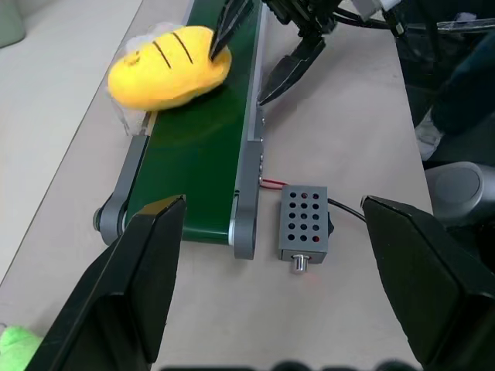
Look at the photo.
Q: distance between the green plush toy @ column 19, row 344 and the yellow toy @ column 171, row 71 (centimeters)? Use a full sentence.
The green plush toy @ column 19, row 344 and the yellow toy @ column 171, row 71 sit about 22.4 centimeters from each other.
